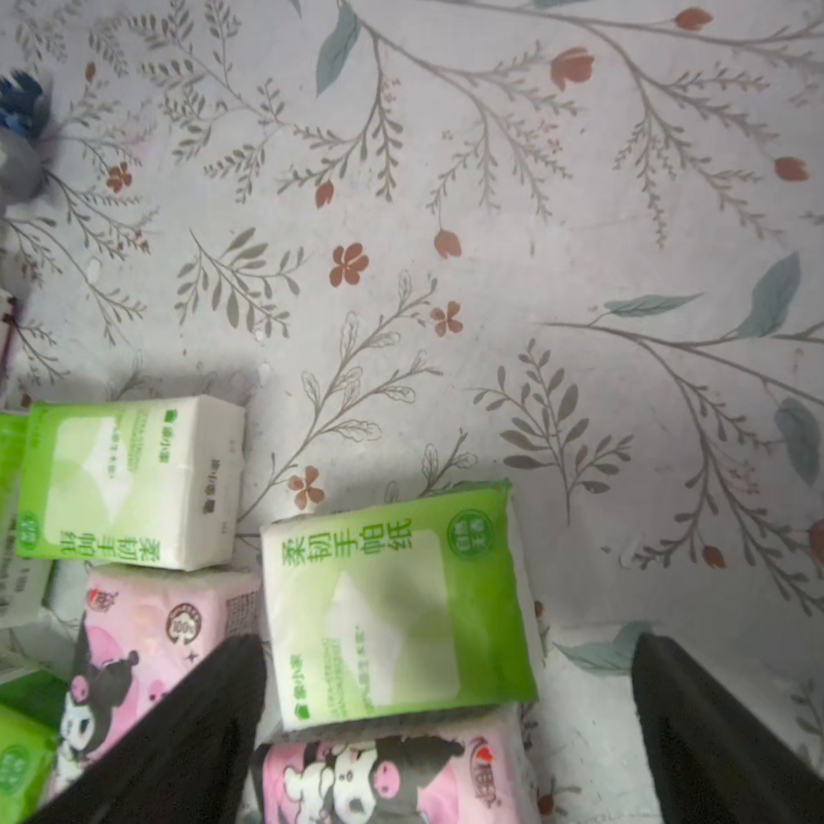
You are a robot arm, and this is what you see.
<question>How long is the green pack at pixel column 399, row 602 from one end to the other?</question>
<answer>2.9 inches</answer>
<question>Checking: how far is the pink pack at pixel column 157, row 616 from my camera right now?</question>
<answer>5.5 inches</answer>
